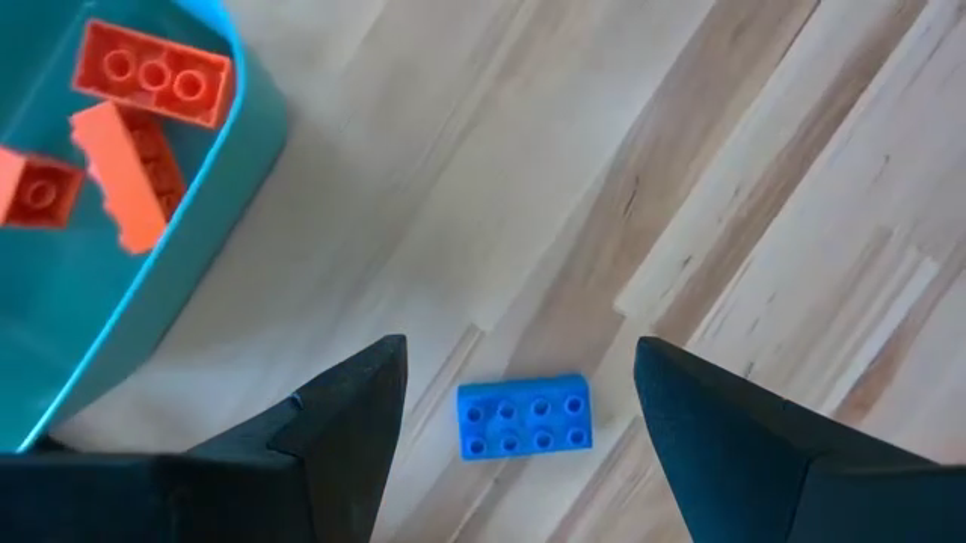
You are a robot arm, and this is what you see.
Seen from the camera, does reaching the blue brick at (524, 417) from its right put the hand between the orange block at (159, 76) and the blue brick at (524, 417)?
no
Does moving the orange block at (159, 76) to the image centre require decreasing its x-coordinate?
no
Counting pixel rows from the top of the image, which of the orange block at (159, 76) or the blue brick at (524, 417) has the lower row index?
the orange block
